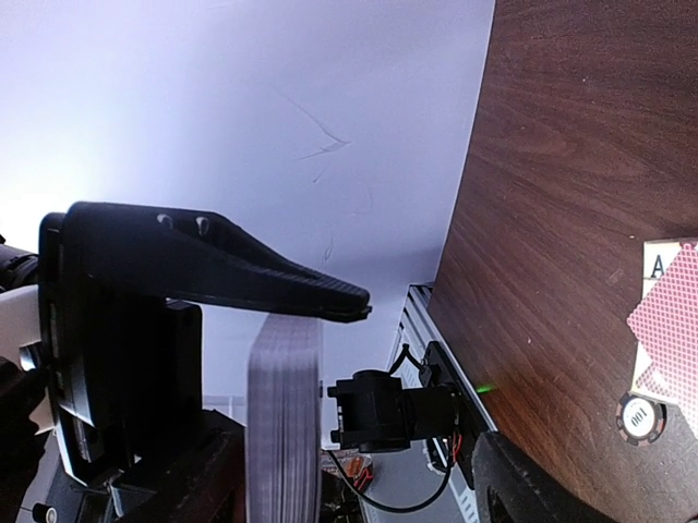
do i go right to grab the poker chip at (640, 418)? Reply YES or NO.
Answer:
YES
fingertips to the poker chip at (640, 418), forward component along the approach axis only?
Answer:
5.5 centimeters
